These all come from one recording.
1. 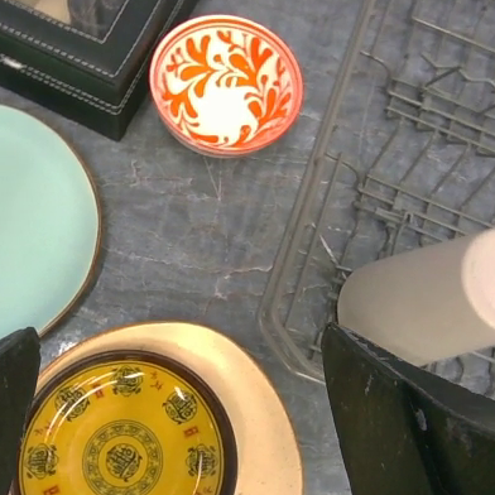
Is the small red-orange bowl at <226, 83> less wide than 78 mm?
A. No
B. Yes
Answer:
A. No
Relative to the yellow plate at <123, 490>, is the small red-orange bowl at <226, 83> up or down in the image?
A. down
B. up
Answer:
B. up
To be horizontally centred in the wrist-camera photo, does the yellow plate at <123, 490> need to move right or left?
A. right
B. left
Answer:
A. right
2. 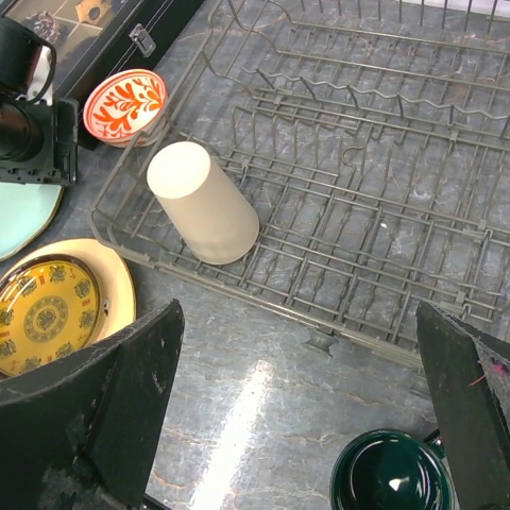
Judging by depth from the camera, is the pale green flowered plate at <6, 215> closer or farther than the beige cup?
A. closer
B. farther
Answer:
B. farther
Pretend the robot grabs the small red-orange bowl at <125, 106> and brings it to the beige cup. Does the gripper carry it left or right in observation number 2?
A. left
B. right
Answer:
B. right
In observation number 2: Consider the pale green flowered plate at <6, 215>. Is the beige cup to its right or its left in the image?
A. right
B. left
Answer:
A. right
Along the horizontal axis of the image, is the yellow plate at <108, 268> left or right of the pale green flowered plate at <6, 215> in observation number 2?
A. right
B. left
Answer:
A. right
